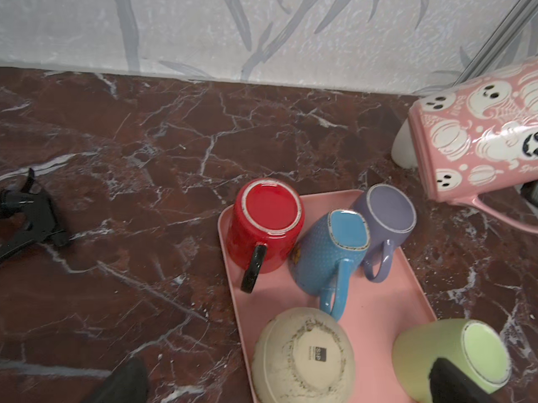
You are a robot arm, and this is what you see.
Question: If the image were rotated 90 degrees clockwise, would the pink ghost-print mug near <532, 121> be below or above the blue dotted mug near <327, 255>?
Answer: below

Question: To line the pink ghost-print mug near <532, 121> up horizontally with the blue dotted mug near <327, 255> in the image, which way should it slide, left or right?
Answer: left

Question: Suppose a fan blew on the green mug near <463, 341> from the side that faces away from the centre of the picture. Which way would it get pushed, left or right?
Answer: left

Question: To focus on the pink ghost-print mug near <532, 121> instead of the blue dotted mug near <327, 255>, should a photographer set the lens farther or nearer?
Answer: nearer

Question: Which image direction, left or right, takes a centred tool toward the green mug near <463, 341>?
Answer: right

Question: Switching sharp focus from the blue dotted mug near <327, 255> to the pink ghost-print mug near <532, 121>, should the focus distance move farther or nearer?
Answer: nearer

